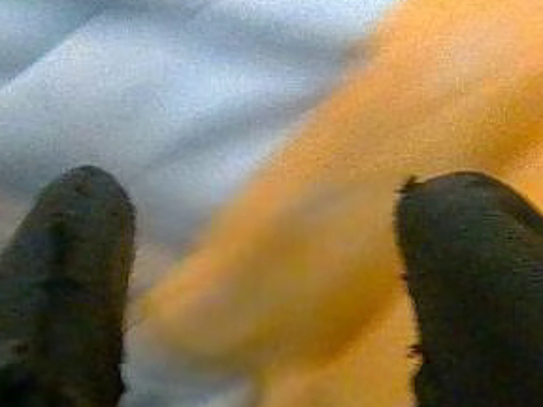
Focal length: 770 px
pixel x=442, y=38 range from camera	124 mm
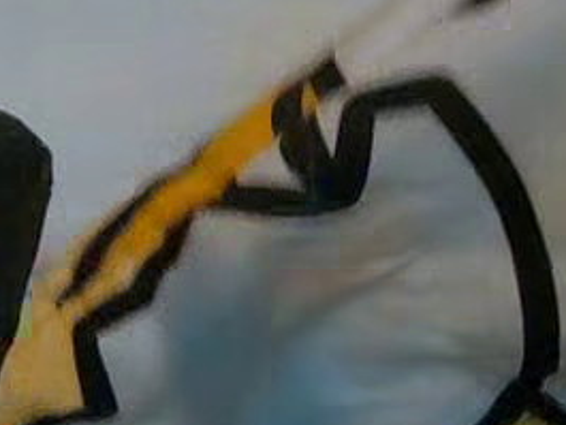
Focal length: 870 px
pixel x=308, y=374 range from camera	168 mm
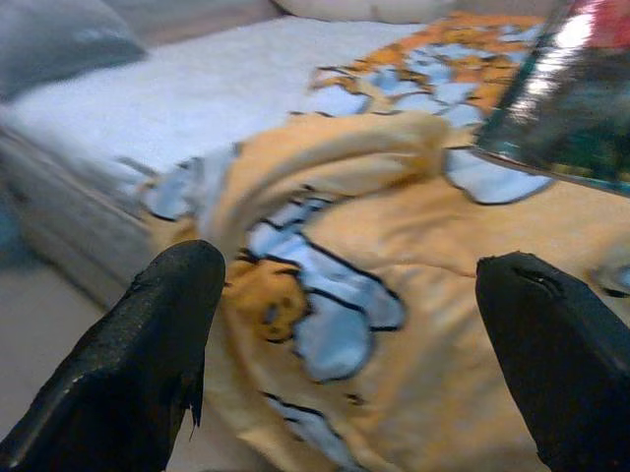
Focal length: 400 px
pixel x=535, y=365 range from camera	76 mm
